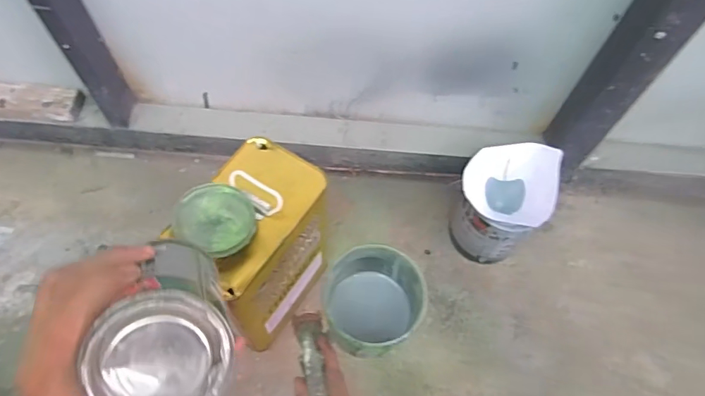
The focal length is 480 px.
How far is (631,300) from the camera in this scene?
75.3cm

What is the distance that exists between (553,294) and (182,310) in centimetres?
63.9

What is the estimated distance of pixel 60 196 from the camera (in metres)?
0.772

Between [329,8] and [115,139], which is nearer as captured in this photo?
[329,8]

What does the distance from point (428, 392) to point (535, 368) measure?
156 mm

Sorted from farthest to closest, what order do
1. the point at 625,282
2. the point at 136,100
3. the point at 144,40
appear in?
the point at 625,282 > the point at 136,100 > the point at 144,40

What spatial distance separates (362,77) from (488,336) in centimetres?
40.9

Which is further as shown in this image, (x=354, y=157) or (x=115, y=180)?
(x=115, y=180)

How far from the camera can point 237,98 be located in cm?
69.1

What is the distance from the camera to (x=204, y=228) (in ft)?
1.548

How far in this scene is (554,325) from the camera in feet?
2.330

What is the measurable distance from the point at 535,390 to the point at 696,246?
1.272ft

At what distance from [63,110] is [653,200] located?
92.5 centimetres

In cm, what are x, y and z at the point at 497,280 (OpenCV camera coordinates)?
(22.2, 12.6, 73.7)

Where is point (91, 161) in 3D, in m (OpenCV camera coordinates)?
(-0.432, -0.061, 0.795)

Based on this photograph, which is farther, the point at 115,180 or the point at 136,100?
the point at 115,180

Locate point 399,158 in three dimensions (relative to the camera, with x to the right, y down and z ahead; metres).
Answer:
(0.067, -0.057, 0.690)

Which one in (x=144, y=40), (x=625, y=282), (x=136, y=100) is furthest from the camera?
(x=625, y=282)

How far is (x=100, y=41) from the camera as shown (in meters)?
0.587

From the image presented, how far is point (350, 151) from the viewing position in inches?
27.33

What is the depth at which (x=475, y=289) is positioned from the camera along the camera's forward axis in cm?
72.8

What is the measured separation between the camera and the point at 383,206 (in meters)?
0.766

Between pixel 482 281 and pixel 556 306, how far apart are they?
116 millimetres
